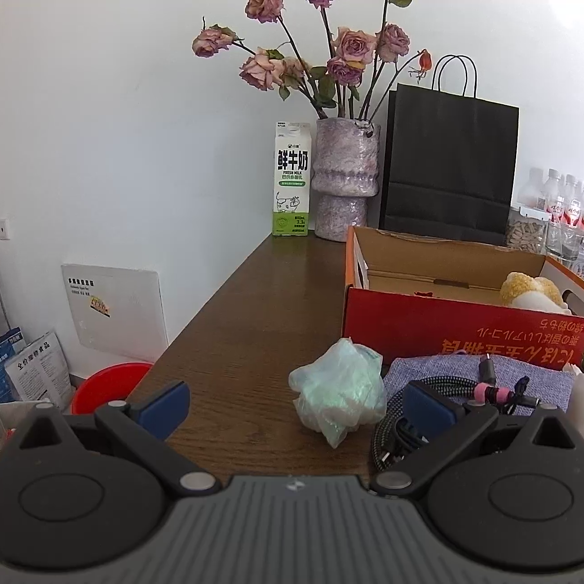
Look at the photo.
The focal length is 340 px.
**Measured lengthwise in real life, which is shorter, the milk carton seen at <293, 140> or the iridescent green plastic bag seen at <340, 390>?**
The iridescent green plastic bag

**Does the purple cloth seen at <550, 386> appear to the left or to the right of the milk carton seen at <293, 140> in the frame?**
Right

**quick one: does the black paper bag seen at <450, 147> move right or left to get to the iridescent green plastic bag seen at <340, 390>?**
Left

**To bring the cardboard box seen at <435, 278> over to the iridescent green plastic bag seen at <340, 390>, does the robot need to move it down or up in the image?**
Down

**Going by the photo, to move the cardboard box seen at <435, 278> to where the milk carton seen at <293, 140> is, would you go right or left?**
Left

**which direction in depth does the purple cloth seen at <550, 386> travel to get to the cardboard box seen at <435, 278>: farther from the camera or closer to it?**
Farther

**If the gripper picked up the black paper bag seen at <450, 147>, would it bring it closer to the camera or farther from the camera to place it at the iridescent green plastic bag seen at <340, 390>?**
Closer

